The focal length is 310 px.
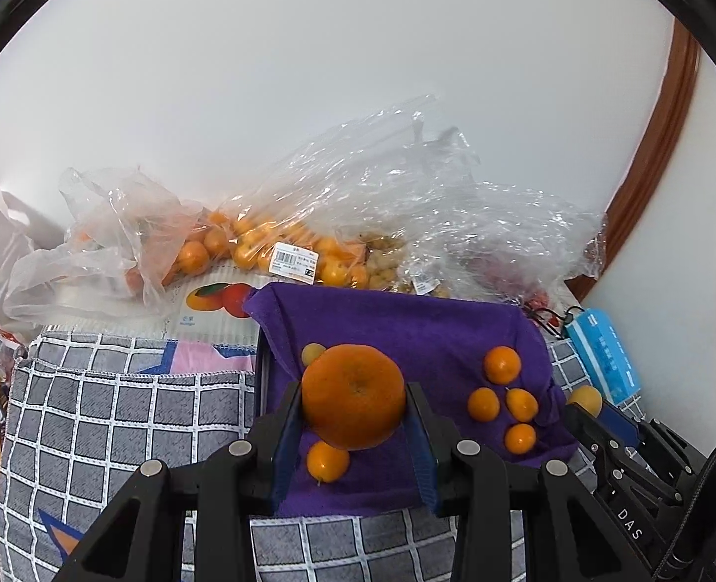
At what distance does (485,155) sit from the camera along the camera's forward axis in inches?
15.38

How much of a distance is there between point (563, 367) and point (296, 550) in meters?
0.403

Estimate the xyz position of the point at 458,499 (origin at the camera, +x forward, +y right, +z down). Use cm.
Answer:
(6.1, 2.6, 5.2)

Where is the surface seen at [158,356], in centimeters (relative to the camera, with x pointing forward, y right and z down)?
(23.6, -18.6, 5.8)

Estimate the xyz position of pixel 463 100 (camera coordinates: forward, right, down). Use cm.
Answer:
(32.9, 13.9, -25.3)

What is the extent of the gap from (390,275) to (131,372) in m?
0.300

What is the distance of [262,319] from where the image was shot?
0.260 metres

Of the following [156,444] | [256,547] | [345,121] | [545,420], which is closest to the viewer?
[256,547]

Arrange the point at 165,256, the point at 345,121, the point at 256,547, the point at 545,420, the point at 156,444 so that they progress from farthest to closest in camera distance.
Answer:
the point at 345,121 > the point at 545,420 > the point at 165,256 > the point at 156,444 > the point at 256,547

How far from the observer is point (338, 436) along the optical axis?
0.324 feet

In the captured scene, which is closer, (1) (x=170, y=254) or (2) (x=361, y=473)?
(2) (x=361, y=473)

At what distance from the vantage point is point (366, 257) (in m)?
0.379

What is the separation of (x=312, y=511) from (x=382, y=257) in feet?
0.933

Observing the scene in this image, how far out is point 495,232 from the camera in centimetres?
32.8

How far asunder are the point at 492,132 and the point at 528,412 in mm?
367

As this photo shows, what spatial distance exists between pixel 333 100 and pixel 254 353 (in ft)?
0.975

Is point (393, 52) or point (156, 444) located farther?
point (393, 52)

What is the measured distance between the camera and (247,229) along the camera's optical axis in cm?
33.6

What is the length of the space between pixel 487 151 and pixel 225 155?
0.359 m

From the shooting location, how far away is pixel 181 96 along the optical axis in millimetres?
261

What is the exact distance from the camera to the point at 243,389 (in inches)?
9.48

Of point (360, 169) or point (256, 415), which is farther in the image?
point (360, 169)

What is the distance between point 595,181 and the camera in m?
0.438
